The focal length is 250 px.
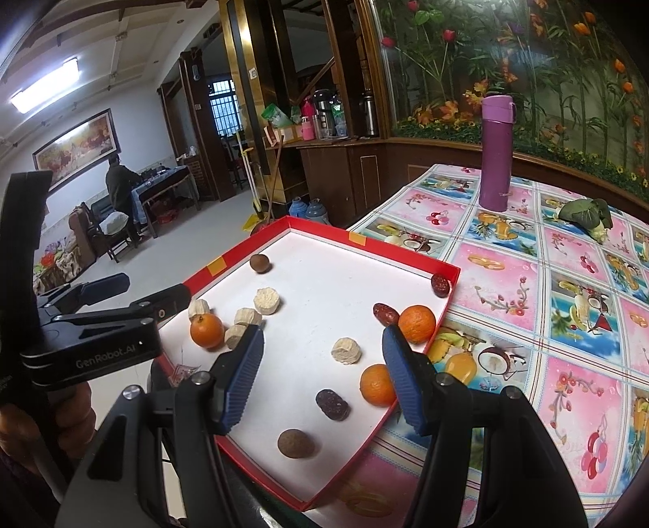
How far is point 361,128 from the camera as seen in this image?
1.446 m

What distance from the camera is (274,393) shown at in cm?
18.2

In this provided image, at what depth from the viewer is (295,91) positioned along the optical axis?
5.844 ft

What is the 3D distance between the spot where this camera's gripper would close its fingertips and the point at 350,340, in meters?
0.072

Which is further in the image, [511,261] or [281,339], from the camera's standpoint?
[511,261]

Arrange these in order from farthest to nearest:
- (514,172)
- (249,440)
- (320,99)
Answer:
(320,99)
(514,172)
(249,440)

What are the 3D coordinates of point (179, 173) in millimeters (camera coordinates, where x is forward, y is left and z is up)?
(2886, 1969, 1305)

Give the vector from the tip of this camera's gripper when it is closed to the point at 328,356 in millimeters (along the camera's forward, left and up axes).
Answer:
(77, -5, -40)

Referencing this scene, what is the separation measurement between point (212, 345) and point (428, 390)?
0.668 feet

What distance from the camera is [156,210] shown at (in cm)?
311.6

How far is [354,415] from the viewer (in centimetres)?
16.0

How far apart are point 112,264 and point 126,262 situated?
1.152ft

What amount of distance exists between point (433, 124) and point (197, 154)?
3.238 m

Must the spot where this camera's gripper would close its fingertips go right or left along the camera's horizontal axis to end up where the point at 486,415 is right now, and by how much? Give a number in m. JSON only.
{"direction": "right", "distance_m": 0.054}

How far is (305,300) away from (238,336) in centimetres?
8.3

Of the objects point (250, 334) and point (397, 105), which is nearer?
point (250, 334)

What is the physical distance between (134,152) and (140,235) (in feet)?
5.805

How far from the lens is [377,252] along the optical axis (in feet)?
0.991

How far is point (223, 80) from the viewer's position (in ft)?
12.653

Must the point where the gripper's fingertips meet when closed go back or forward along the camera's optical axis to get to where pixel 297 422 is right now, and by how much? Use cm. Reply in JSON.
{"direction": "forward", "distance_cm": 3.1}

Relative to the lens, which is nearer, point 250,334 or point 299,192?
point 250,334

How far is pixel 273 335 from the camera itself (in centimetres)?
23.1

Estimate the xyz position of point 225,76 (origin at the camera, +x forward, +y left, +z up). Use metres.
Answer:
(3.788, 1.990, 3.989)

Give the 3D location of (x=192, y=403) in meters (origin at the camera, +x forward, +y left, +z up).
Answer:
(0.062, 0.040, -0.042)

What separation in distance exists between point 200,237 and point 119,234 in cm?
138.0

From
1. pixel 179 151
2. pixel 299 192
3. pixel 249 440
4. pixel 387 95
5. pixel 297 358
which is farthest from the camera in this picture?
pixel 179 151

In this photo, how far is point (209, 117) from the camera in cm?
277.0
